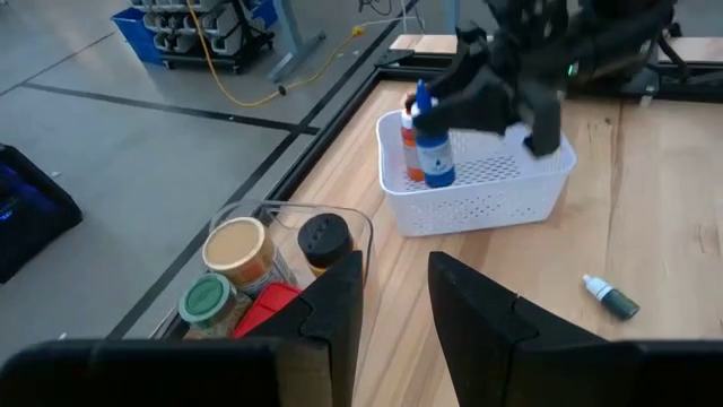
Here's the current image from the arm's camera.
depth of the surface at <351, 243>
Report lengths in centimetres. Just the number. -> 31.7
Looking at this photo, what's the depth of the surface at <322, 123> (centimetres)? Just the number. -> 214.6
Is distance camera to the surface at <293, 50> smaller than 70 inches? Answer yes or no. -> No
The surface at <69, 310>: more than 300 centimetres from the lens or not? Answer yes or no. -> No
